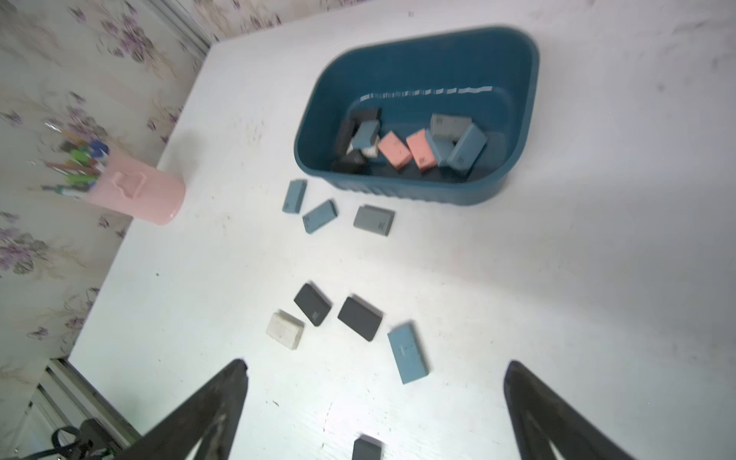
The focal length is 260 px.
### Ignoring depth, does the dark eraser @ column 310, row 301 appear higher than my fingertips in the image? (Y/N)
Y

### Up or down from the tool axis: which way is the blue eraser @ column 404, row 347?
down

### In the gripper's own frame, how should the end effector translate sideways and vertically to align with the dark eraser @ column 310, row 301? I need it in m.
0.072 left, then 0.119 down

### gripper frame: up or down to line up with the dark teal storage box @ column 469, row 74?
up

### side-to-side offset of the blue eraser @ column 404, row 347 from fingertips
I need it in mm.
32 right

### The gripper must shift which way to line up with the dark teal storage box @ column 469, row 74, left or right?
right

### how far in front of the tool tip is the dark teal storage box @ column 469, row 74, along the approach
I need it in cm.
27.4

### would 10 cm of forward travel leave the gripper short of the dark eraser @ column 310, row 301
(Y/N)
Y

